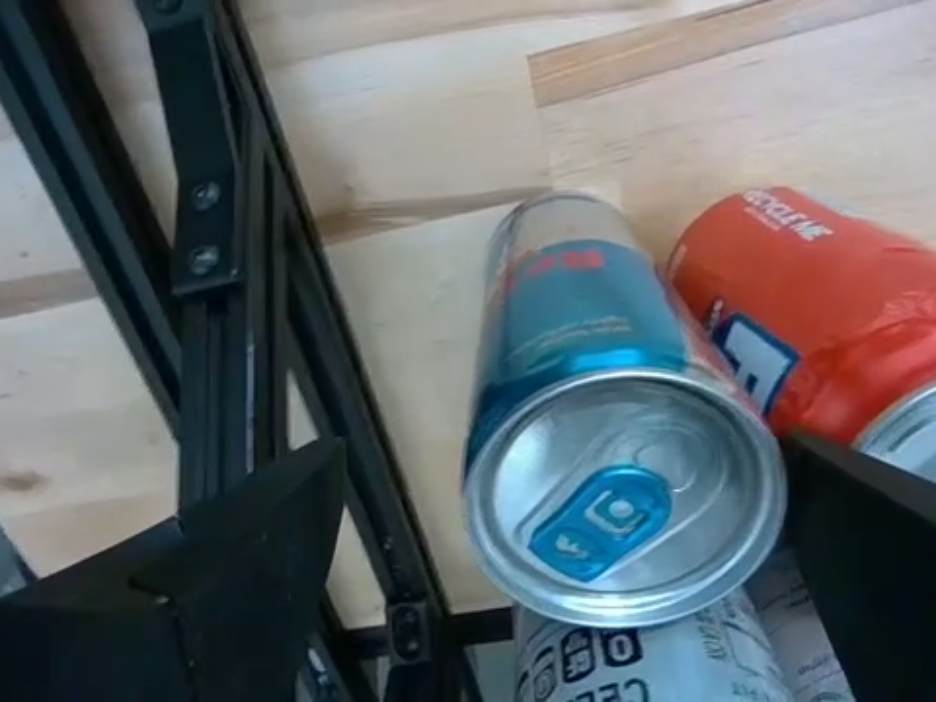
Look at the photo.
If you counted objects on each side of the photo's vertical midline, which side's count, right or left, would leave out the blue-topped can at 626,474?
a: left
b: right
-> a
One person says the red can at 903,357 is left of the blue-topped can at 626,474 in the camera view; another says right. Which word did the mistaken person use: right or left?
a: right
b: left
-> b
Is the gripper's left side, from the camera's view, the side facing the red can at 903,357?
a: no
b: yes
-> a
